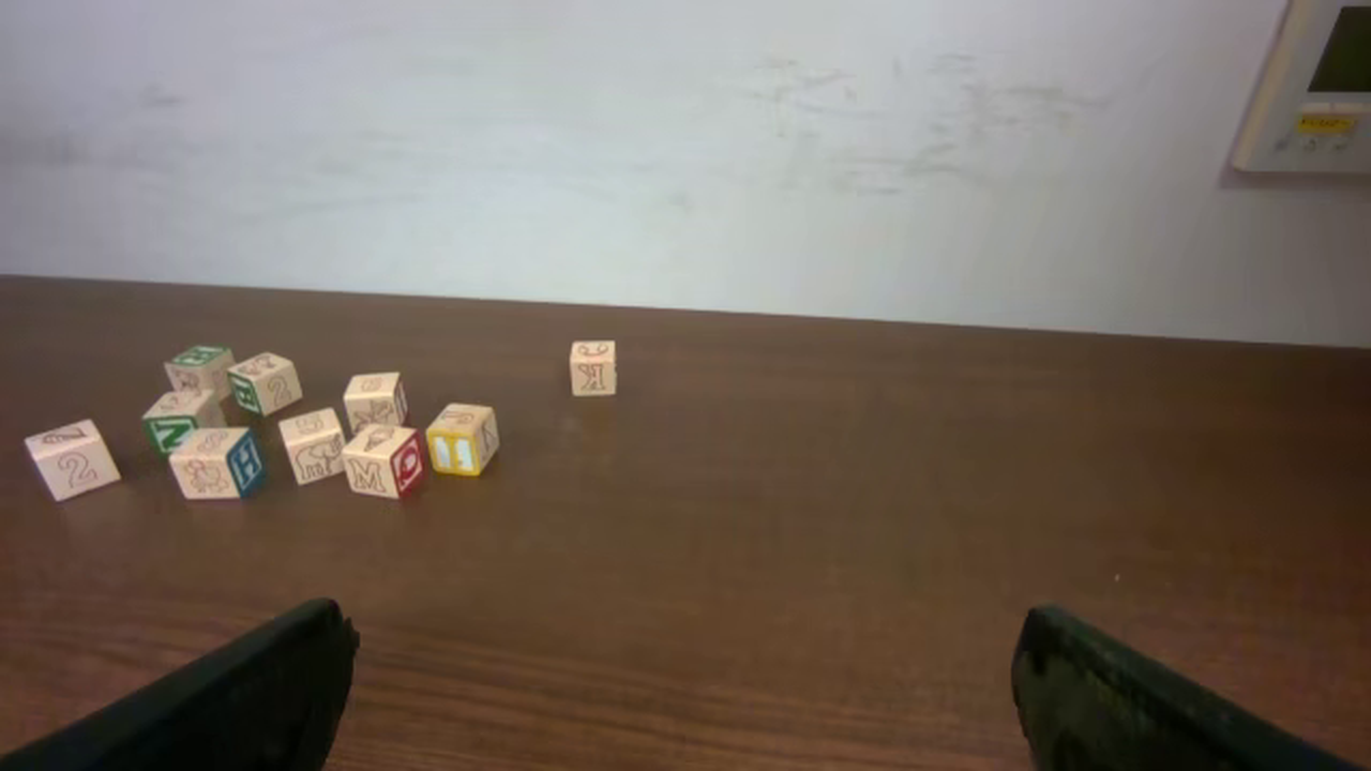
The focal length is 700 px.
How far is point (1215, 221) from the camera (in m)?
0.544
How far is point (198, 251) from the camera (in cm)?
66.9
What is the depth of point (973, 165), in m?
0.548
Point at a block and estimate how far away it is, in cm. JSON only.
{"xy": [69, 450], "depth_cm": 38.5}
